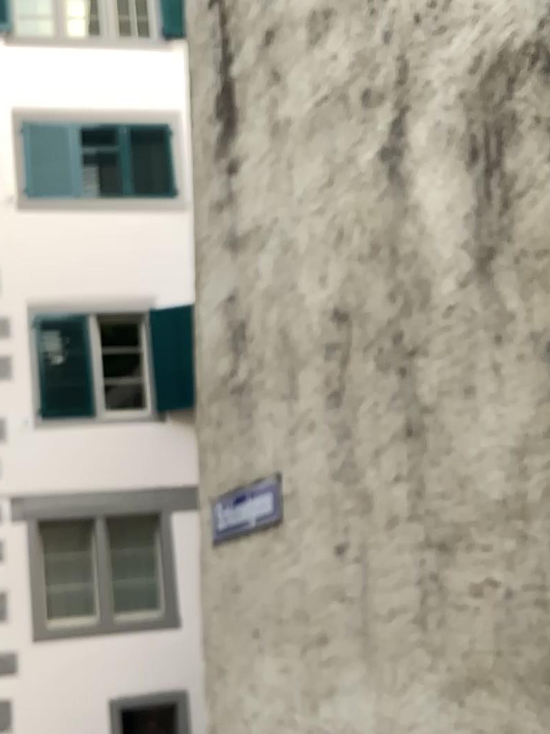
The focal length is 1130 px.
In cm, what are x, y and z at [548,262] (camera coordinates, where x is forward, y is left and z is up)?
(339, -81, 31)

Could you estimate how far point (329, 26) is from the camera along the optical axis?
5.06m

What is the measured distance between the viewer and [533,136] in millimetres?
3501

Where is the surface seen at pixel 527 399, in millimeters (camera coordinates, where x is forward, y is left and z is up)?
(3458, -769, -99)

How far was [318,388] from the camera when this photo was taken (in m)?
4.89

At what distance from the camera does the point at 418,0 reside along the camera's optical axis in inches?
167

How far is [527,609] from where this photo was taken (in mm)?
3406

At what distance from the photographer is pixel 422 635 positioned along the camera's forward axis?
3942 millimetres

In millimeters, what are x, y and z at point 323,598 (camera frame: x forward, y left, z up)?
(4698, -204, -970)

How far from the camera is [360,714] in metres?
4.32

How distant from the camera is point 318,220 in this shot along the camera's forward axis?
5.00 meters

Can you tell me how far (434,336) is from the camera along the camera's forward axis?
3986 millimetres
